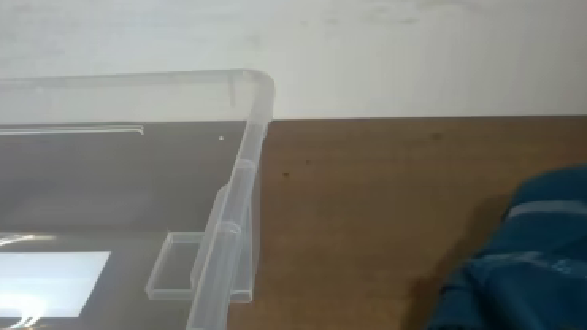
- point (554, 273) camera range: 29 cm
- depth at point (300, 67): 60 cm
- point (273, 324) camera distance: 33 cm
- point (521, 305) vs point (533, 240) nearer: point (521, 305)
